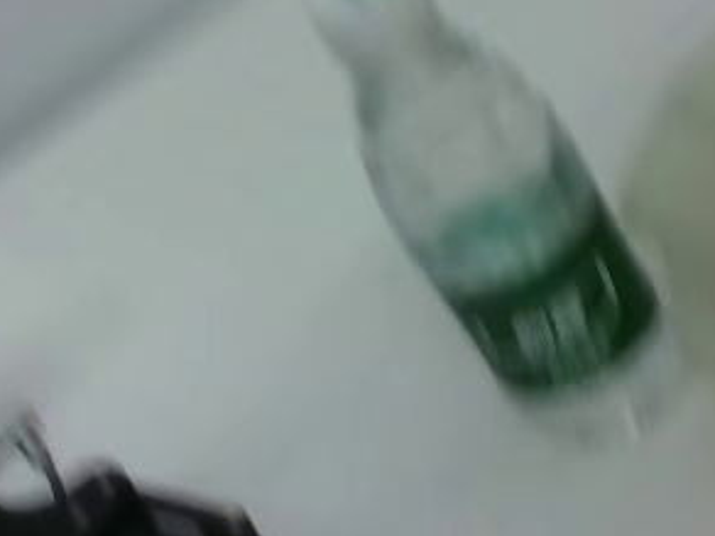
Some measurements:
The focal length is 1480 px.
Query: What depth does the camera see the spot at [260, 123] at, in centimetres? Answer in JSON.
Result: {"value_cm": 78}
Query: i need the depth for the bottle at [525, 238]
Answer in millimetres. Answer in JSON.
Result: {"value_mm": 426}
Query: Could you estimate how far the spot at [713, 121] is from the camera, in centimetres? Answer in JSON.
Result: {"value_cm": 50}
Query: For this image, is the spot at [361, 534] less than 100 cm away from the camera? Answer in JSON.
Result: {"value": true}
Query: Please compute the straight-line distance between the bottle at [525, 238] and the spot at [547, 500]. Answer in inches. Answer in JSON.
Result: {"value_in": 4}
